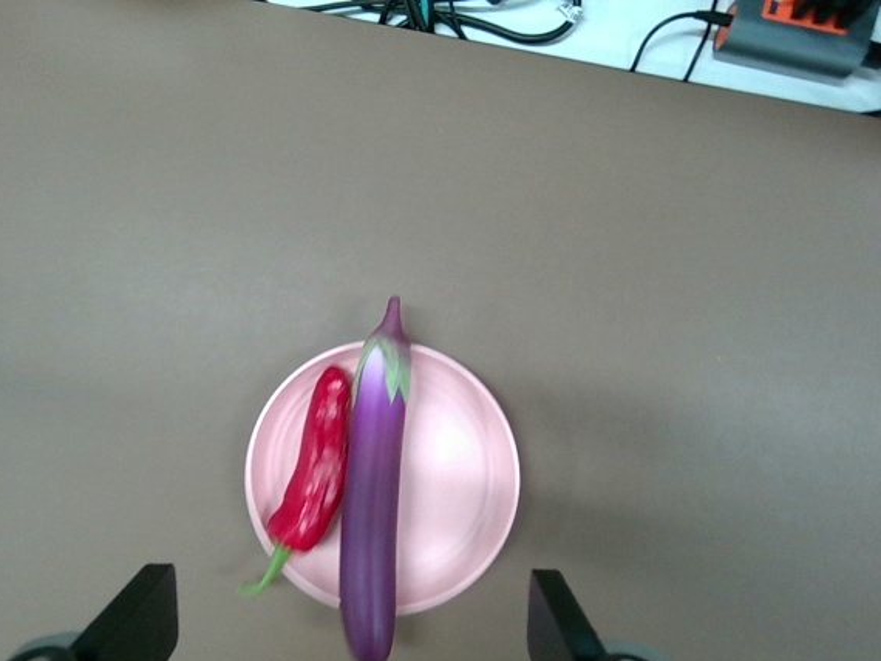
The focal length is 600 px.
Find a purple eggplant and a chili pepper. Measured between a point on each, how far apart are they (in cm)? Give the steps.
Purple eggplant: at (380, 389), depth ≈ 39.7 cm
Chili pepper: at (299, 524), depth ≈ 42.3 cm
Offset in the image plane ≈ 11.2 cm
Depth offset = 42.3 − 39.7 = 2.6 cm
Total distance = √(offset in the image plane² + depth offset²) = √(11.2² + 2.6²) = 11.5 cm
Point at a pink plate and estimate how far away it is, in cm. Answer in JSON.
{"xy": [459, 477], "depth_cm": 44.2}
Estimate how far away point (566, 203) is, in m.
0.446
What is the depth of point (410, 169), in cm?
45.4
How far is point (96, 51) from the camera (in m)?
0.471
